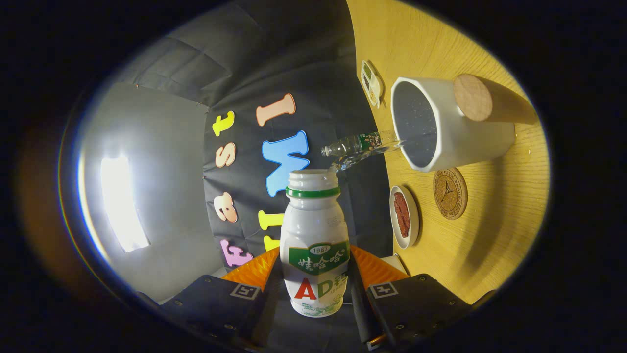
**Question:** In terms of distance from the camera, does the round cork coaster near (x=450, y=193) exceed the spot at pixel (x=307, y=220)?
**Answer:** Yes

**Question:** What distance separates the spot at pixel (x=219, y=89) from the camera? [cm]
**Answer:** 76.8 cm

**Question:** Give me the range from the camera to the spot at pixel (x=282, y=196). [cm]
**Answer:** 78.2 cm

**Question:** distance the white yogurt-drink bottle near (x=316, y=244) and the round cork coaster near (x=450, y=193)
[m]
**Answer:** 0.204 m

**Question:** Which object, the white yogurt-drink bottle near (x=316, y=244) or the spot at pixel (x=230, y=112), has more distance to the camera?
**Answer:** The spot at pixel (x=230, y=112)

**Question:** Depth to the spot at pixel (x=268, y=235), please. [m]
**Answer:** 0.816 m

